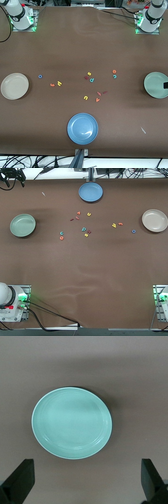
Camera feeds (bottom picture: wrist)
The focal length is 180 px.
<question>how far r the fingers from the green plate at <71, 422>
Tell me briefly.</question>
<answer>roughly 31.1 cm</answer>
